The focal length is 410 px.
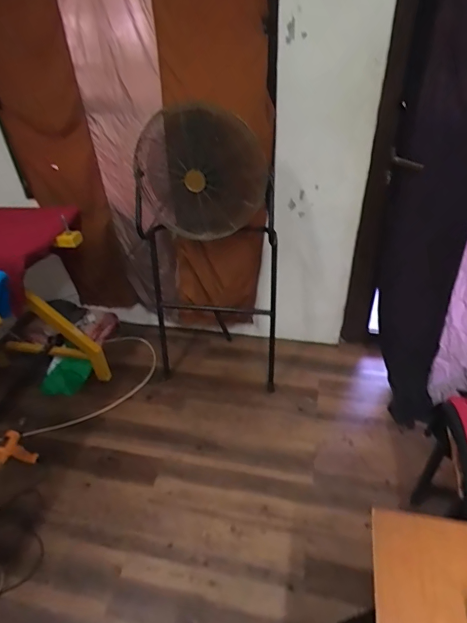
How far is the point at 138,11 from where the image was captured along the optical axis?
2099mm

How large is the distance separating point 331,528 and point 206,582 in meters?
0.465

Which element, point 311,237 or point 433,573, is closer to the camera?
point 433,573

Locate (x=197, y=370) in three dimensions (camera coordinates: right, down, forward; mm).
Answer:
(-186, 307, 2111)

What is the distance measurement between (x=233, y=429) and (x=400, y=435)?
72.4 centimetres

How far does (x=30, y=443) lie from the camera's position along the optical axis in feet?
5.781

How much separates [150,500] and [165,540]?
16.8 cm

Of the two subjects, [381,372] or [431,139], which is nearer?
[431,139]

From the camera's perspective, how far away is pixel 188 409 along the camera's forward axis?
1.913 meters

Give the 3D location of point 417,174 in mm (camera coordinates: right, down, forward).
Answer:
(773, -575, 1704)

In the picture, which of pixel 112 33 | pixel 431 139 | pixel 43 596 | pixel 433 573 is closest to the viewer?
pixel 433 573

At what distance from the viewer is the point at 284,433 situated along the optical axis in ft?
5.942

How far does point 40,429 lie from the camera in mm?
1821

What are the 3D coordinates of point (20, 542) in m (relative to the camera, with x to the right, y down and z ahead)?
(-0.758, 0.822, 1.444)

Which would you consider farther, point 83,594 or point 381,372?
point 381,372

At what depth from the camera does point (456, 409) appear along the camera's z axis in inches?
47.07

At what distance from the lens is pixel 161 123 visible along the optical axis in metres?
1.470

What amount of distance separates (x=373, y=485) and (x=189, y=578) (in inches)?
29.75

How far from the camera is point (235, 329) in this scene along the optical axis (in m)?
2.318

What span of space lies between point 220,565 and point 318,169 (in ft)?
5.165

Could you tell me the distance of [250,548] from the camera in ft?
4.674

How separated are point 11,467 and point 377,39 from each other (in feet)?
7.191

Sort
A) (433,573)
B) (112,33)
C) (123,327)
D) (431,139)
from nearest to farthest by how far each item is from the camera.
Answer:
(433,573)
(431,139)
(112,33)
(123,327)
